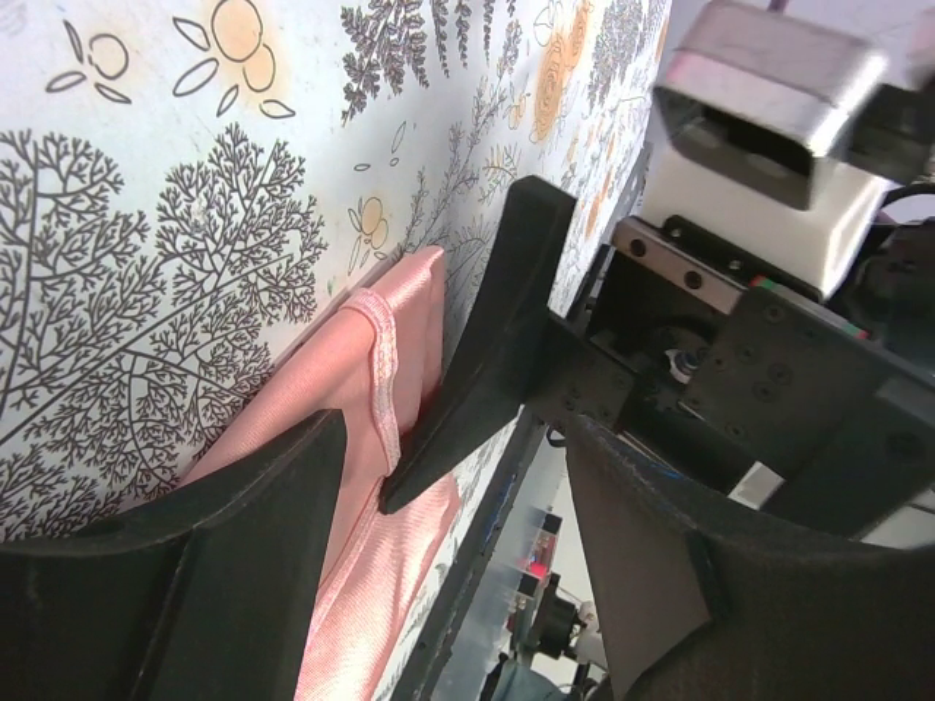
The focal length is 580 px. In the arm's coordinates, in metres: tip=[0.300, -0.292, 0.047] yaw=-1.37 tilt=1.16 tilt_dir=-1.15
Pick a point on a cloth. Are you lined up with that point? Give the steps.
Cloth: at (371, 364)
Spot straight below the gripper: (367, 397)
Offset right in the image ≈ 0.002 m
Offset up in the image ≈ 0.010 m
Image right, in the arm's axes = (cos(yaw), sin(yaw)) = (cos(-1.37), sin(-1.37)) = (0.199, -0.980)
Image up, in the arm's axes = (-sin(yaw), cos(yaw)) = (0.980, 0.199)
Move = offset right * image right + offset up * image up = 0.002 * (0.199, -0.980) + 0.010 * (0.980, 0.199) = (0.010, 0.000) m
Target = tip + move = (0.300, -0.292) + (0.010, 0.000) = (0.310, -0.292) m
Length of the move = sqrt(0.010^2 + 0.000^2) = 0.010 m
Lined up (within 0.02 m)? 0.010 < 0.02, so yes
